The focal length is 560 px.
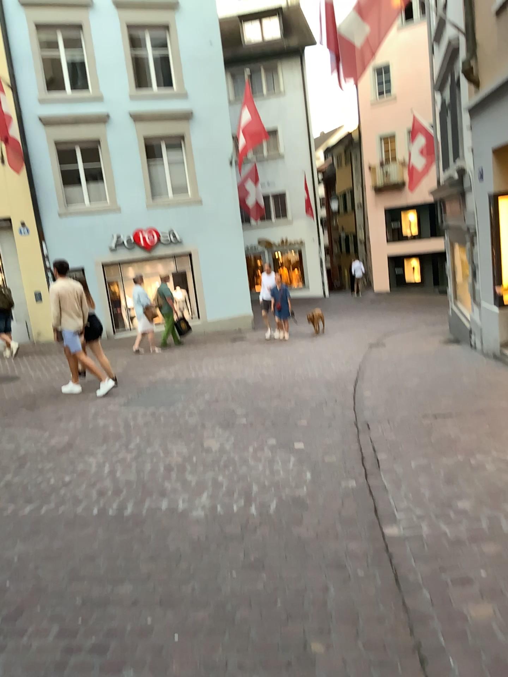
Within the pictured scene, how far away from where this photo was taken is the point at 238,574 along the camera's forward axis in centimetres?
267

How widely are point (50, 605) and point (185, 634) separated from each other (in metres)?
0.68

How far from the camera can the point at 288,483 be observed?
378cm

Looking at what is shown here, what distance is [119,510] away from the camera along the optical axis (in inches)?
136

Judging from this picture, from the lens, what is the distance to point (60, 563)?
2.86 metres

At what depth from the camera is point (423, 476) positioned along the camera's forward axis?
3.74 metres

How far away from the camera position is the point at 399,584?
98.5 inches

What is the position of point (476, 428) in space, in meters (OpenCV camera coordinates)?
(1.83, 0.80, 4.61)

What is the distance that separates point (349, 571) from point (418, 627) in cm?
48

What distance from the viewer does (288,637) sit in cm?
218

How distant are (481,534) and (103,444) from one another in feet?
10.3

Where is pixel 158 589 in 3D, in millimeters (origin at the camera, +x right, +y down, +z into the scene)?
(-428, 1179, 2566)

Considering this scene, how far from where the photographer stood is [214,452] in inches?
178

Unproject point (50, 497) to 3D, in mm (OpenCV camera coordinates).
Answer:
(-1339, 1099, 3725)

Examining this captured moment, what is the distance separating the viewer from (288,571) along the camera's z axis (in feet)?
8.77
